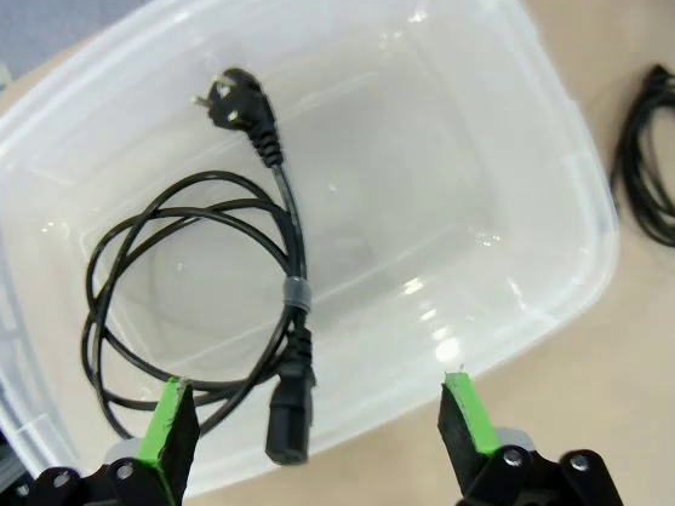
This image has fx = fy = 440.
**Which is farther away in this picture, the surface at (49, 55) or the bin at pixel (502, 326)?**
surface at (49, 55)

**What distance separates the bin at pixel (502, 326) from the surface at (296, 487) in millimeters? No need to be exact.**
217

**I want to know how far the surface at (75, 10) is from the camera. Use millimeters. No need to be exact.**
1121

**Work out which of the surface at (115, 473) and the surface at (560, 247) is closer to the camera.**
surface at (115, 473)

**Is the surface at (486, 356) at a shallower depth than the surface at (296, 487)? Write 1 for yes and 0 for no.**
1

